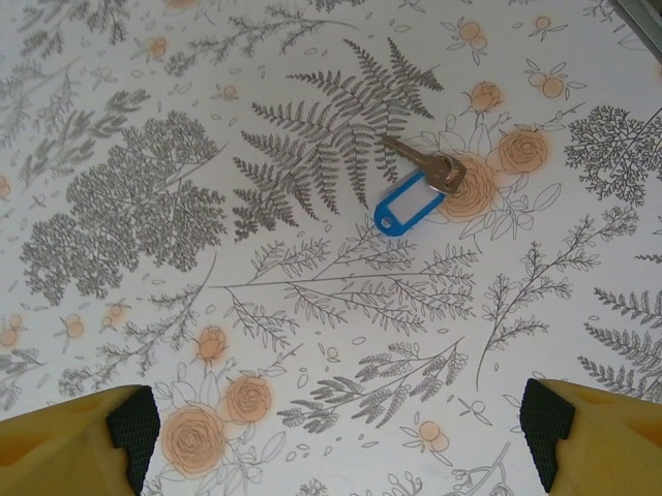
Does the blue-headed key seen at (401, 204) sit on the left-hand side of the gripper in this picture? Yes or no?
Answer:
No.
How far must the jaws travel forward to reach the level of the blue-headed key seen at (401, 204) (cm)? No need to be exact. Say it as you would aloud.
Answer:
Fifteen centimetres.
